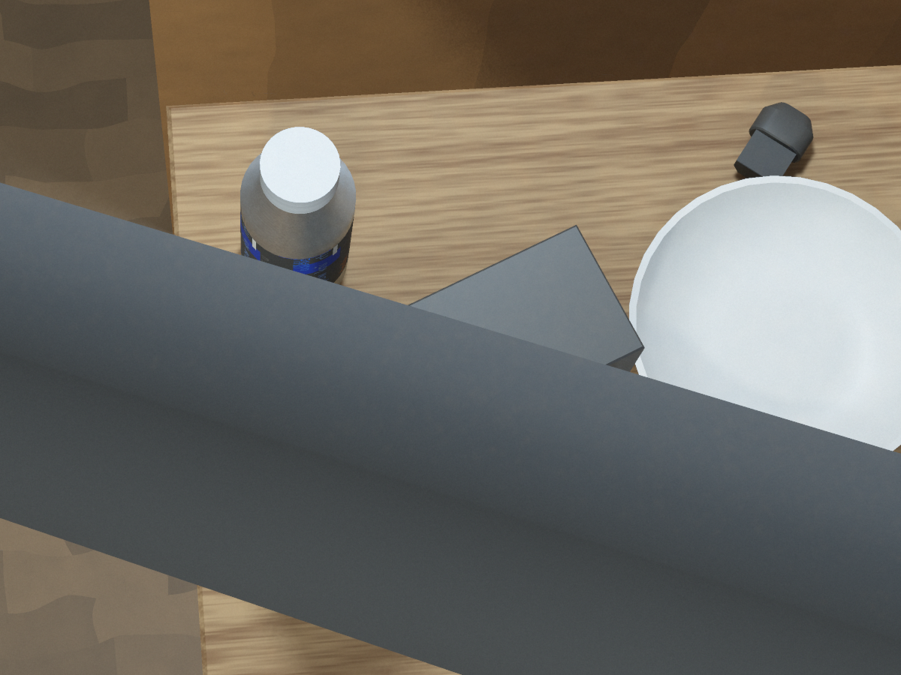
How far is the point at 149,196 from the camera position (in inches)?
71.34

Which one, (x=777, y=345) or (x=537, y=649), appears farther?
(x=777, y=345)

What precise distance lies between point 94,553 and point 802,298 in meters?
0.884

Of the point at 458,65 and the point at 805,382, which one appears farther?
the point at 458,65

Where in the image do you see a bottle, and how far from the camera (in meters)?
(299, 205), 0.855 meters

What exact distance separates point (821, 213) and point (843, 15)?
0.560 meters

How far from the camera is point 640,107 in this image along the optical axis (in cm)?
99.6

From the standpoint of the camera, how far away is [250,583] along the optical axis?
47.8 centimetres

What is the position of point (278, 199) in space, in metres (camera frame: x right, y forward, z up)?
(-0.064, 0.854, 0.052)

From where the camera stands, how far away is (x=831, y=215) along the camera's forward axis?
97.1 centimetres

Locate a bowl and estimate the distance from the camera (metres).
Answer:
[778,305], 0.972 metres

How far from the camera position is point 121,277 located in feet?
1.581

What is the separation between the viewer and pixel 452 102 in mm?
989

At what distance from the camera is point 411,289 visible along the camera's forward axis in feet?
3.165

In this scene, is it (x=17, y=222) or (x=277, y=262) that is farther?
(x=277, y=262)

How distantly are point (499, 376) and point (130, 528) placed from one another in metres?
0.084

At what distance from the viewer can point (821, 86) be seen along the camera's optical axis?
3.299 ft

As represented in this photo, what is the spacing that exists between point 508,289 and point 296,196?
87 millimetres

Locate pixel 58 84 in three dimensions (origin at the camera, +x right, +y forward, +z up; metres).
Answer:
(-0.313, 1.831, 0.202)
